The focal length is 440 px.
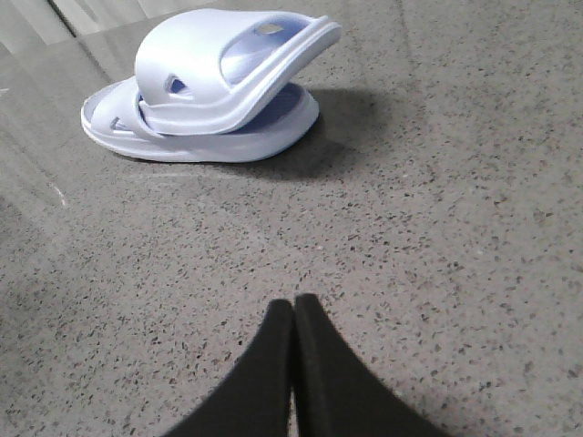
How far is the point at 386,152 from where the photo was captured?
0.27m

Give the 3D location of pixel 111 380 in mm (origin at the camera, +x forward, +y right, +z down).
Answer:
(230, -94, 87)

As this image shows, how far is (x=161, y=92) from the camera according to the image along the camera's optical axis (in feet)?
0.94

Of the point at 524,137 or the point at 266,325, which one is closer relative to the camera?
the point at 266,325

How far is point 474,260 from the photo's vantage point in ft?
0.65

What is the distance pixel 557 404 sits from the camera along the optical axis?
0.486 ft

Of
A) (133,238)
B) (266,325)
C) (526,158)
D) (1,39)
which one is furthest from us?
(1,39)

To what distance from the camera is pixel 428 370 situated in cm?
17.2

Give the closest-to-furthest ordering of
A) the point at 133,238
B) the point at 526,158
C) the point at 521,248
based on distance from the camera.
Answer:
the point at 521,248 → the point at 526,158 → the point at 133,238

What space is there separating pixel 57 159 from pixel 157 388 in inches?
13.54

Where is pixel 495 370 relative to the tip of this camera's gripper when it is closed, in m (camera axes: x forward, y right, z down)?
(0.046, 0.072, 0.027)

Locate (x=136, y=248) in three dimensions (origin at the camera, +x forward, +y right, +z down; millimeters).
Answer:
(304, -108, 26)

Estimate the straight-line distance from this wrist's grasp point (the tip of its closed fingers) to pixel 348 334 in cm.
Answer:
8.5

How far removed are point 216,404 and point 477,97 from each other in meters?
0.26

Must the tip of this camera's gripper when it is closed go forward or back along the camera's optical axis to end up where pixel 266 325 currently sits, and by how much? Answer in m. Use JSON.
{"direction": "back", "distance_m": 0.020}

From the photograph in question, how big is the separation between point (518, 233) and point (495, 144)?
64 mm

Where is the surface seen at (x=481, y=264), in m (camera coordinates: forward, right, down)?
(0.195, 0.081, 0.024)

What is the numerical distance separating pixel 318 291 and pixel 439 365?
6.7cm

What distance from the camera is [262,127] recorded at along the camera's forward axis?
0.977 ft

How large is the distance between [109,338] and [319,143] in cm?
17.8

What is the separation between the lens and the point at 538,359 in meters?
0.16

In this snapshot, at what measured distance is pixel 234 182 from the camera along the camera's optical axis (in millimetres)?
315

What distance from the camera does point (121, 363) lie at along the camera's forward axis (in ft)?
0.77

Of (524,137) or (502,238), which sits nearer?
(502,238)

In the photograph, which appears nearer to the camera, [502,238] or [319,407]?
[319,407]

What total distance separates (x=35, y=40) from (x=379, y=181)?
100.2 centimetres

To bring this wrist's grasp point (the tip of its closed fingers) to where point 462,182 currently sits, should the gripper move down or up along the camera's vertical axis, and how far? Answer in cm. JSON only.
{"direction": "up", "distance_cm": 4.6}
